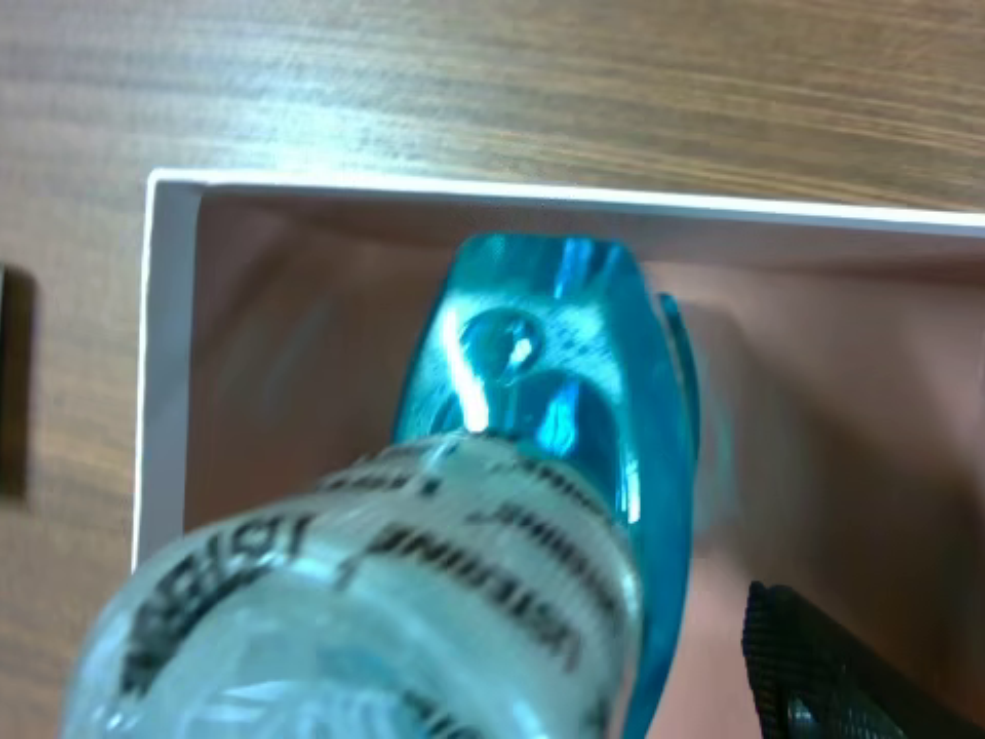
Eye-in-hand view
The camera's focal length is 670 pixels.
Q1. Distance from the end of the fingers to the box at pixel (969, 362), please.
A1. approx 0.152 m

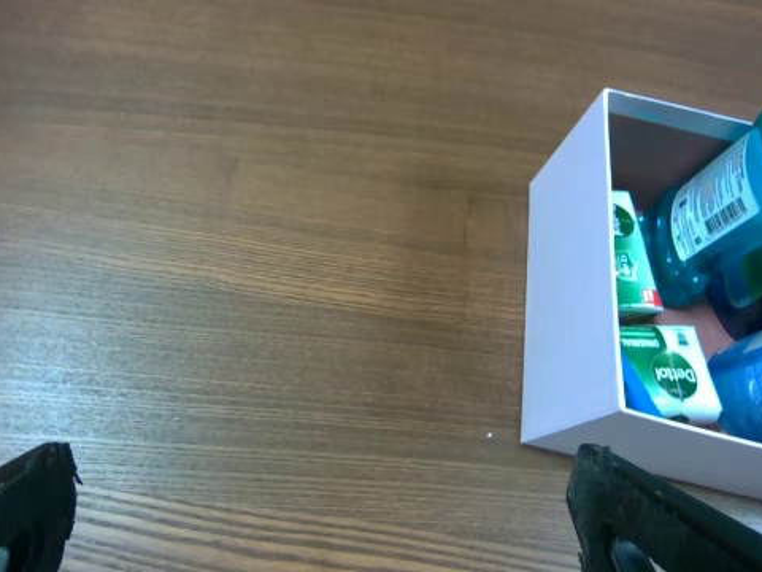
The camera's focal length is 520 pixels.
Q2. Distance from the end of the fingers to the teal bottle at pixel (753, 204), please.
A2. approx 0.289 m

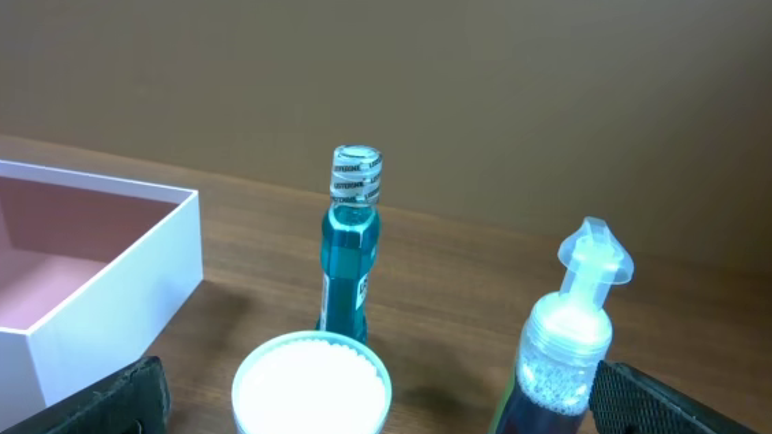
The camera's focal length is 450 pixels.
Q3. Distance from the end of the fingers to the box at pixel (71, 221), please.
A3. approx 0.422 m

